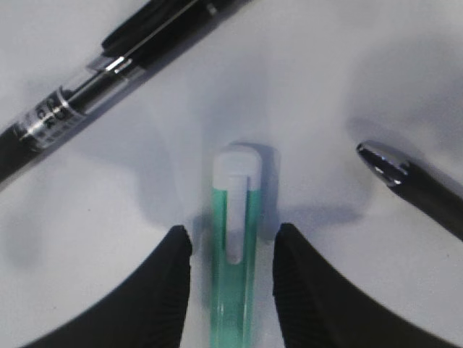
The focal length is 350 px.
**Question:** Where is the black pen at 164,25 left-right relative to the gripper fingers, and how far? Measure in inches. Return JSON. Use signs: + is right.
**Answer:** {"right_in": -0.7}

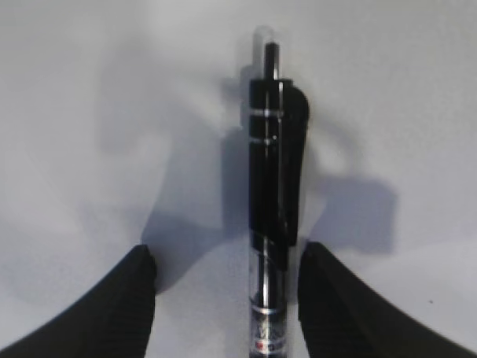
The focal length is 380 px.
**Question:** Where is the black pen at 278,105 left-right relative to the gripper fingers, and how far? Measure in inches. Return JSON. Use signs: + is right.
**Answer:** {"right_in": 0.6}

